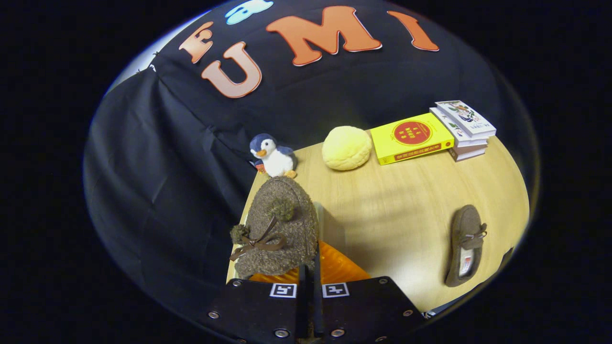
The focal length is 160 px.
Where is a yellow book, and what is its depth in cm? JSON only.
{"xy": [411, 137], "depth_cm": 40.6}
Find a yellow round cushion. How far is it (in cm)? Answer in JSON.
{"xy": [347, 147], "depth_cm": 44.0}
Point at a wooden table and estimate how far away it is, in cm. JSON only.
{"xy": [401, 205], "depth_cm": 35.4}
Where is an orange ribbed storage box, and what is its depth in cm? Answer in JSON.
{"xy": [342, 270], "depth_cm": 8.8}
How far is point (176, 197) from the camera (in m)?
0.560
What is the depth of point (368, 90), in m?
0.489
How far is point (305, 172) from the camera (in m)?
0.605
